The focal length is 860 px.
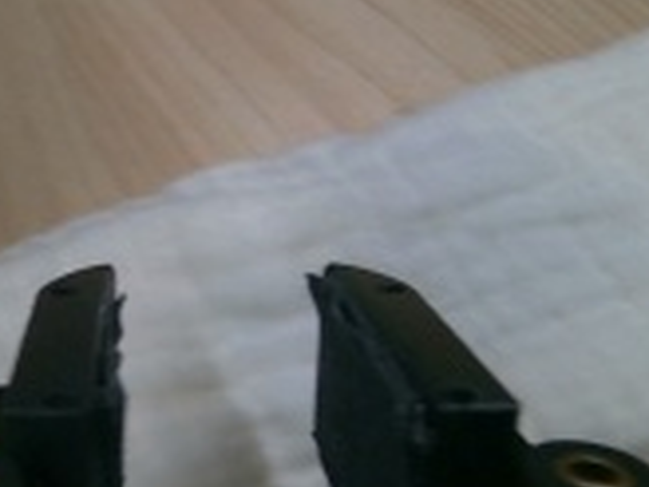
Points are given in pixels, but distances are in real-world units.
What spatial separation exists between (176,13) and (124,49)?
16 millimetres

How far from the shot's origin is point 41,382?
7.0 centimetres

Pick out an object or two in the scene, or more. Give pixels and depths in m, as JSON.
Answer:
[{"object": "towel", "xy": [595, 259], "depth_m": 0.160}]

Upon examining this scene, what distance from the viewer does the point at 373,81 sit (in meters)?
0.190

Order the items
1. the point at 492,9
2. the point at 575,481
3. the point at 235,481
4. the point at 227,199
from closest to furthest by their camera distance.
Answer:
the point at 575,481, the point at 235,481, the point at 227,199, the point at 492,9

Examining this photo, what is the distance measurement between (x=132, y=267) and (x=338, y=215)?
0.129 ft

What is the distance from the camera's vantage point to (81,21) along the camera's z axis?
0.640 feet

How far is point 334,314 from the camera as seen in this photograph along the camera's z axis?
0.312 feet

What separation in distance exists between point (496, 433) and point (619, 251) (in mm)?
95

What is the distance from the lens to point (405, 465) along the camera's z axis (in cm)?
7.6

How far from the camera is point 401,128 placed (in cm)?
17.8

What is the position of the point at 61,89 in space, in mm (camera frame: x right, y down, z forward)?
(-58, -34, 183)

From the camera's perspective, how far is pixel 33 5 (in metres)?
0.197

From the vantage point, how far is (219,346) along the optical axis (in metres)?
0.135

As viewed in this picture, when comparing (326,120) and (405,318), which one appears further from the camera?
(326,120)

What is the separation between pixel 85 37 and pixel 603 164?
0.111 m

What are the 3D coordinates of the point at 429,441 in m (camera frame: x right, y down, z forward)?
(0.008, 0.016, 0.074)
